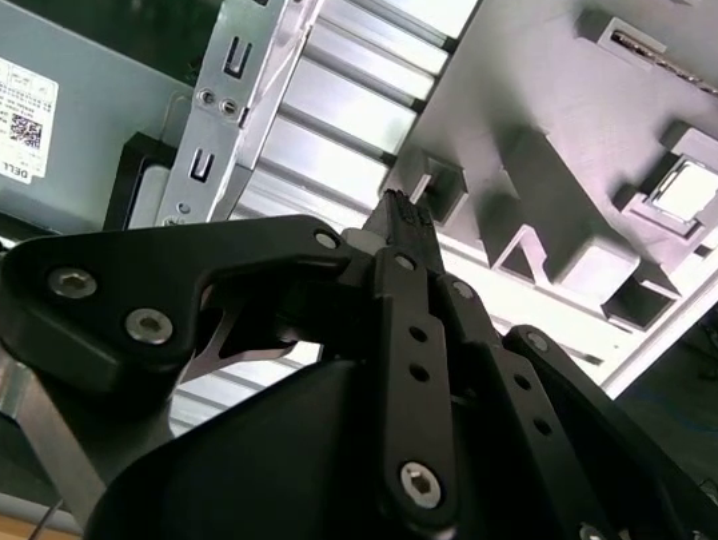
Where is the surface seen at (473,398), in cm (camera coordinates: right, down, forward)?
(2.1, 2.4, 9.7)

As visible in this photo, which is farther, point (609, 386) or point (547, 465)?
point (609, 386)

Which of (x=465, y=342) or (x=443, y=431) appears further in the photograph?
(x=465, y=342)

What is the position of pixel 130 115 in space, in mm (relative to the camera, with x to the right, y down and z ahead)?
(-77, -52, 176)

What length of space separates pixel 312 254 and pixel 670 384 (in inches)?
68.85

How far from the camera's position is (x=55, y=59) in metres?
0.168

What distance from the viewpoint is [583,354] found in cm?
44.0

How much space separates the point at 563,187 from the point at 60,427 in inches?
9.63

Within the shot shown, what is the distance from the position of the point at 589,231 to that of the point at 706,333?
1365mm

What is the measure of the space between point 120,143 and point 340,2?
0.572 ft

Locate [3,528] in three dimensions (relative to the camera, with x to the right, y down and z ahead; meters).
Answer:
(-0.574, 0.417, 0.852)

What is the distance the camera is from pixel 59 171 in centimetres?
18.9

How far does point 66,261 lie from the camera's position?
0.078 m

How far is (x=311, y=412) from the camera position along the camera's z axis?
0.078m

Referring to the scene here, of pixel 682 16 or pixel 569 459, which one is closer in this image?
pixel 569 459

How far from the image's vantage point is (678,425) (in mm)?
1653

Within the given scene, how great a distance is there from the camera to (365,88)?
1.064ft

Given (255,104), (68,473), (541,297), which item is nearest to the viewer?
(68,473)

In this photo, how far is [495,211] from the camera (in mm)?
360

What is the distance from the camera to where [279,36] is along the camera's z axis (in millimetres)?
158

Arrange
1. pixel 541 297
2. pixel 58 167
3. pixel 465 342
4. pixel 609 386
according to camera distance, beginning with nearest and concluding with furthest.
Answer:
pixel 465 342, pixel 58 167, pixel 541 297, pixel 609 386

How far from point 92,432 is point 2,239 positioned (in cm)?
16.2

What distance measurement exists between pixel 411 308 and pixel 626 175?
0.983 ft
